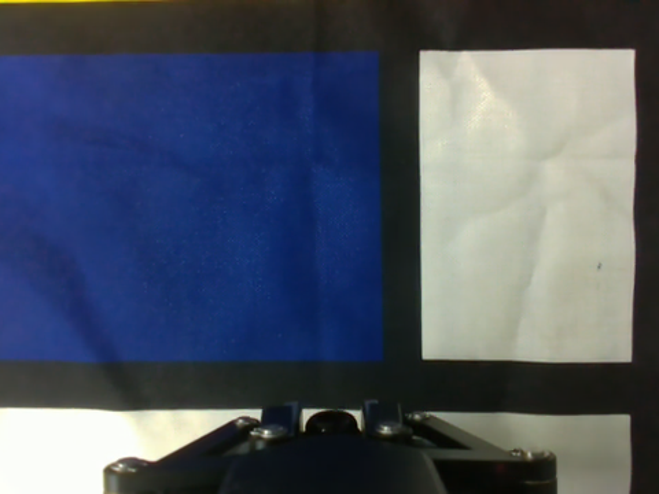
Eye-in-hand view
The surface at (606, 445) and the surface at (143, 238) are 30.8 cm apart.
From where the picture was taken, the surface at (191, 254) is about 37.9 cm away.
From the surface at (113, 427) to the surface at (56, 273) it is 10.1 cm.
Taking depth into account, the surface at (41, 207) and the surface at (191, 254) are 9.5 cm apart.
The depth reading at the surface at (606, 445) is 37.6 cm.
